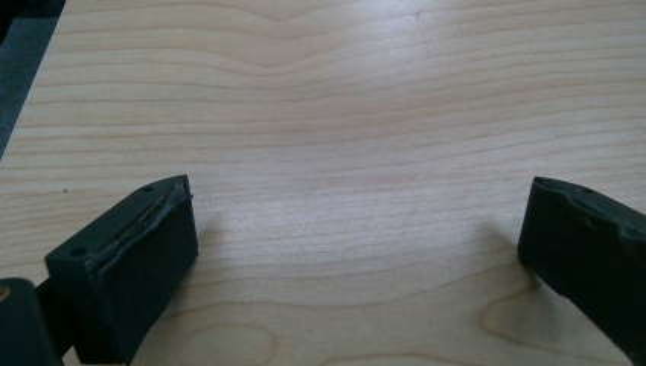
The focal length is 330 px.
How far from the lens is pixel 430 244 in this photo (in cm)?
9.9

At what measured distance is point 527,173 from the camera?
107 millimetres

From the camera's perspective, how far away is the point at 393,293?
0.307 ft

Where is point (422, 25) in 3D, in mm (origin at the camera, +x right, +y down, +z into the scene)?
(41, -65, 134)

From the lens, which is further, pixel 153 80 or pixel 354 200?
pixel 153 80

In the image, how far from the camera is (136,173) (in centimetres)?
11.0

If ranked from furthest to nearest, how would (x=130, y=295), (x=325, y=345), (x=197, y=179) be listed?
(x=197, y=179), (x=325, y=345), (x=130, y=295)

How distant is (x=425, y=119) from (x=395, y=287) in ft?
0.19

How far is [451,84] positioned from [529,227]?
6.3 centimetres

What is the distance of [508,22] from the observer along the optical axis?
0.441ft

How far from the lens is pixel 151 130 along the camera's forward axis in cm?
11.7

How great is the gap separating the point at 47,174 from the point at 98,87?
0.122ft

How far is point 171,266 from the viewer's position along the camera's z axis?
0.246ft

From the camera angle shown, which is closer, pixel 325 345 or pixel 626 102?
pixel 325 345

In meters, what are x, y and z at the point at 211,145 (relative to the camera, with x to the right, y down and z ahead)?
(-0.039, -0.013, 0.114)

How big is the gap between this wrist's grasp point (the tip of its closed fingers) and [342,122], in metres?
0.02

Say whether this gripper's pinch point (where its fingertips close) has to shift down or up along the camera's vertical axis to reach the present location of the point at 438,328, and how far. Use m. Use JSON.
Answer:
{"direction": "down", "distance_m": 0.038}

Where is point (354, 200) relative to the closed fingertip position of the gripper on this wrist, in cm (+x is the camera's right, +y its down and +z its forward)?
(0.0, 0.4, -0.7)

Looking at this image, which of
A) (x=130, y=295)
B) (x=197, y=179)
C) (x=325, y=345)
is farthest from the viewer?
(x=197, y=179)

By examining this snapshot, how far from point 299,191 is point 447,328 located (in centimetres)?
5.8

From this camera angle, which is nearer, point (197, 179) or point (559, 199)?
point (559, 199)

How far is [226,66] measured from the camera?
0.13m

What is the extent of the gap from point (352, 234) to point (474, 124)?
5.9cm

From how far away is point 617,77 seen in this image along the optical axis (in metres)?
0.12

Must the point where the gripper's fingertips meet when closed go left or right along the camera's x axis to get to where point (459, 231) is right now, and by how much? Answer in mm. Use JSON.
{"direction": "right", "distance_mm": 32}

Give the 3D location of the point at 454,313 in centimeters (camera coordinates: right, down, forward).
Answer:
(3.6, 3.6, 9.1)

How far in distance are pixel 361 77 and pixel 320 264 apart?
0.233ft
